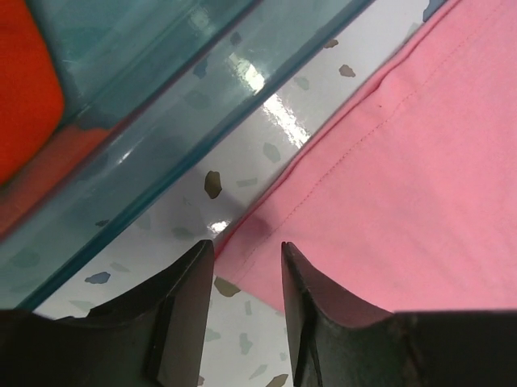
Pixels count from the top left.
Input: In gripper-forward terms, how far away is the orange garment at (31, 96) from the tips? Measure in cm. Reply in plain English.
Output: Around 1.4 centimetres forward.
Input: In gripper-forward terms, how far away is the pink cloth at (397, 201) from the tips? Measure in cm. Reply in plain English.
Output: Around 4.0 centimetres forward.
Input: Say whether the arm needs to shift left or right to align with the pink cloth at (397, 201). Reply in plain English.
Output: My answer: right.
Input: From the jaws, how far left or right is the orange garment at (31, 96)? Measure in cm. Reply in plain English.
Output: Probably 7.0 centimetres to the left.
